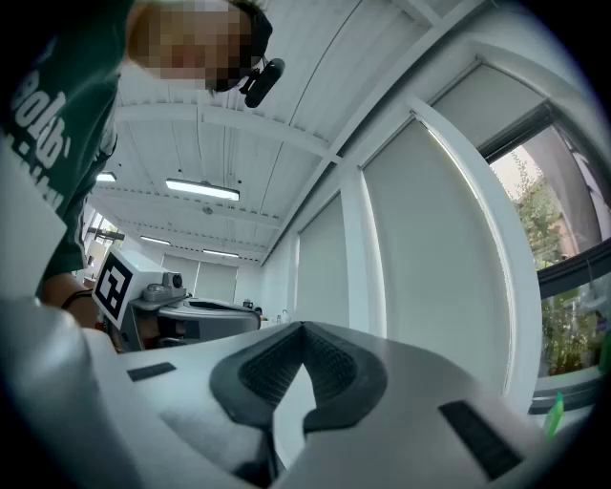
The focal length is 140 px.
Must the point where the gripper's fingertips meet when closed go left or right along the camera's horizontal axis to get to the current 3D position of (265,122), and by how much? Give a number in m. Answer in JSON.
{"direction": "left", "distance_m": 0.400}

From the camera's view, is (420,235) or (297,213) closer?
(420,235)

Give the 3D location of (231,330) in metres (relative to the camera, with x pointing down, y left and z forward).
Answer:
(0.089, 0.078, 0.127)

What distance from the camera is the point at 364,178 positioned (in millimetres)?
1355

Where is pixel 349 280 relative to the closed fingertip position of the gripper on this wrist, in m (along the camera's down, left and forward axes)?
(0.222, -0.351, 0.992)

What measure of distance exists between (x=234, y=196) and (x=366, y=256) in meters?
1.799

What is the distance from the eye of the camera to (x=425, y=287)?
2.252ft

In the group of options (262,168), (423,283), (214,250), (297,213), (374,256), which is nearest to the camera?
(423,283)

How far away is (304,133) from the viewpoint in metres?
1.325

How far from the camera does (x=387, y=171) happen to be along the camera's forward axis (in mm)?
1082

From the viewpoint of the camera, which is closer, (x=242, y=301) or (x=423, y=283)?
(x=423, y=283)

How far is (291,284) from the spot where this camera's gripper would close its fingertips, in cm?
241.8

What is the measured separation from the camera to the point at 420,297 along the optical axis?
70.0 cm

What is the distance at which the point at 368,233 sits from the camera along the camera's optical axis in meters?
1.103

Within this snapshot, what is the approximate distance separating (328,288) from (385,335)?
82.5 centimetres

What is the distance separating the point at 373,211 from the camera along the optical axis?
3.914 ft

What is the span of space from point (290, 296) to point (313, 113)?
8.274ft

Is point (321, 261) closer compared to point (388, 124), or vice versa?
point (388, 124)

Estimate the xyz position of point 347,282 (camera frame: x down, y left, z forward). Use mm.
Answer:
(357, -396, 1353)

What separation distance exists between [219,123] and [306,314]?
2.497m

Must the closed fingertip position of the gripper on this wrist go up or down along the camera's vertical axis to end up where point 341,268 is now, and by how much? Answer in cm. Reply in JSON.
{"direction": "down", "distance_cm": 19.1}

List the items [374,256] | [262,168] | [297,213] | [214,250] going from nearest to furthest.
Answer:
[374,256] < [262,168] < [297,213] < [214,250]

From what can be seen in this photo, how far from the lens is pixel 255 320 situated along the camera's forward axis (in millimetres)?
145

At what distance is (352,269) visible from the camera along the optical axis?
1090mm

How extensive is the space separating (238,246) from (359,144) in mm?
3777

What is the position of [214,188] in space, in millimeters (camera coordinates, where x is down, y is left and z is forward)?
(-752, 1214, 1641)

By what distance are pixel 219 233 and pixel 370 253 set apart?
12.012 ft
